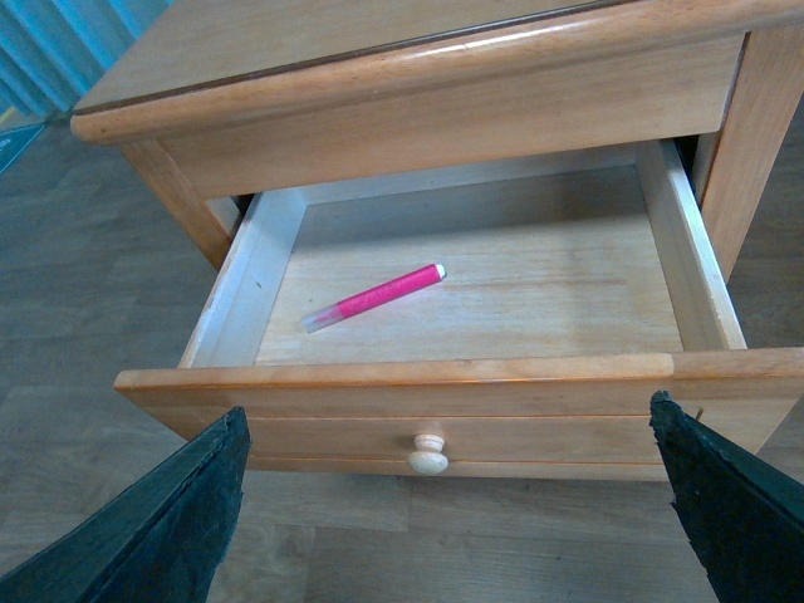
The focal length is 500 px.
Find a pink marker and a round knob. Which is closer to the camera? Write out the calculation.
Pink marker: at (374, 298), depth: about 43.8 cm
Round knob: at (427, 454), depth: about 29.6 cm
Compare the depths: 29.6 < 43.8
Answer: round knob
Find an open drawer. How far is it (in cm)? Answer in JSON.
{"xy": [427, 383], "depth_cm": 25.8}
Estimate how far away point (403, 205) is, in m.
0.514
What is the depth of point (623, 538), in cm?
54.8
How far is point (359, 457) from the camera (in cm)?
35.6
